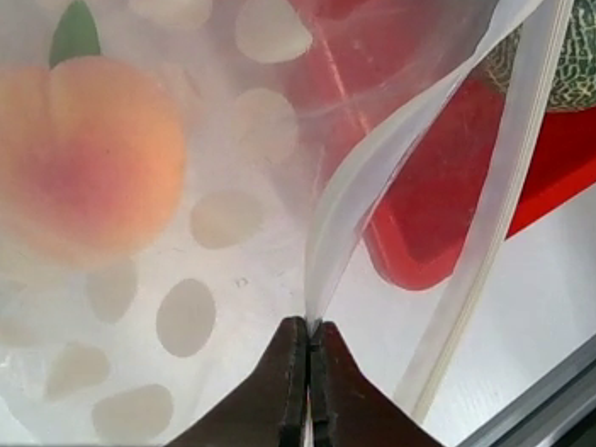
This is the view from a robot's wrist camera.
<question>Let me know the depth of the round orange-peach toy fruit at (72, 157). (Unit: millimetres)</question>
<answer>304</answer>
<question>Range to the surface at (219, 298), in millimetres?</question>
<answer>328</answer>
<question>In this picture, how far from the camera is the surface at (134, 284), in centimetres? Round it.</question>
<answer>32</answer>
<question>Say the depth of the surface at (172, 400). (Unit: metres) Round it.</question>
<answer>0.34</answer>
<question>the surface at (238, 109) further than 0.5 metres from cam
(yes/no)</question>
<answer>No</answer>
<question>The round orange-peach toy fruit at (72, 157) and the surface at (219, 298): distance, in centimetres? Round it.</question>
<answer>10</answer>
